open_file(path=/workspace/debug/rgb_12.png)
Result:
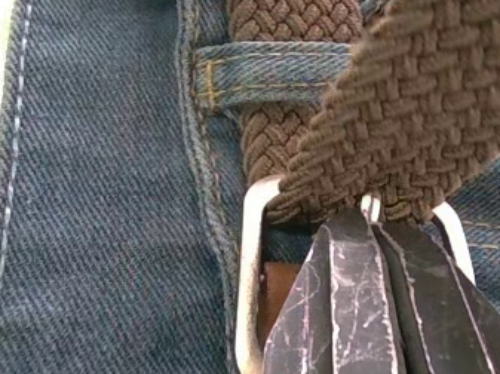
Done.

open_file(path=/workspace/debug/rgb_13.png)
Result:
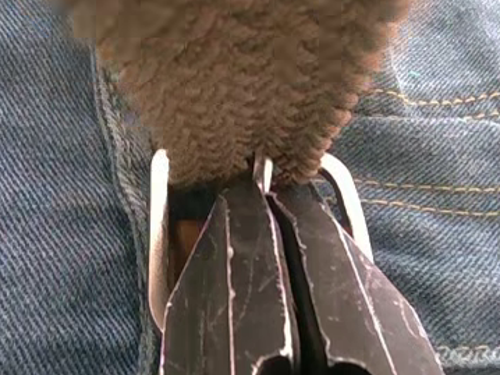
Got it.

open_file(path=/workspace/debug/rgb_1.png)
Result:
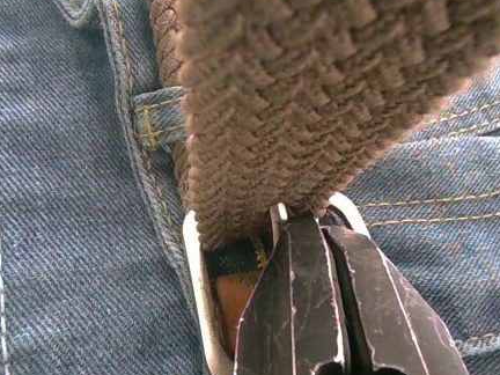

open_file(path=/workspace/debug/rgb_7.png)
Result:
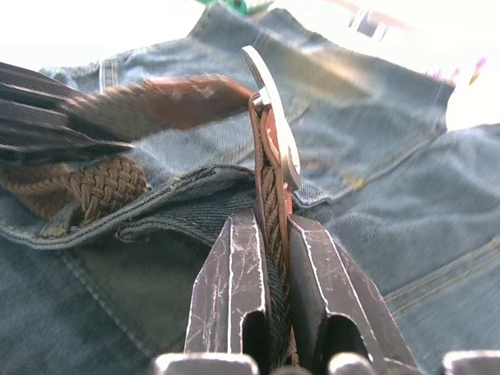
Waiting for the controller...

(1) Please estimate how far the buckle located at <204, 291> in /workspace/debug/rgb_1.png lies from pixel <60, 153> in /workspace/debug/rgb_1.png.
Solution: 50 mm
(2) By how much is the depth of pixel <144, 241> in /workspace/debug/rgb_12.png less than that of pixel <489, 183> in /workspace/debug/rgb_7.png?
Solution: 151 mm
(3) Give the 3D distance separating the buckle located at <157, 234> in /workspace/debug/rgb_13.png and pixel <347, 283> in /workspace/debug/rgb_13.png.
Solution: 44 mm
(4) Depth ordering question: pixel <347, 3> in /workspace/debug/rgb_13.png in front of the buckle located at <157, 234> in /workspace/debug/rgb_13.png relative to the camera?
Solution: yes
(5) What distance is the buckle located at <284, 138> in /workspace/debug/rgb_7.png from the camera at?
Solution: 103 mm
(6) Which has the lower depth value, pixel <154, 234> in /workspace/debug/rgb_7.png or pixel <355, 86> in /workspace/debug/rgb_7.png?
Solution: pixel <154, 234> in /workspace/debug/rgb_7.png
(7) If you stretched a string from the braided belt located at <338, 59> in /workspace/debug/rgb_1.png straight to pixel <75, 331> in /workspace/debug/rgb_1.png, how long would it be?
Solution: 79 mm
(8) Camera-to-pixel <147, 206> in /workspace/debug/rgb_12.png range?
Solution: 113 mm
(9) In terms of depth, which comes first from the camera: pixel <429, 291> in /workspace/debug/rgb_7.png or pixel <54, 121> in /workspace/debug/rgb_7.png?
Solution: pixel <54, 121> in /workspace/debug/rgb_7.png
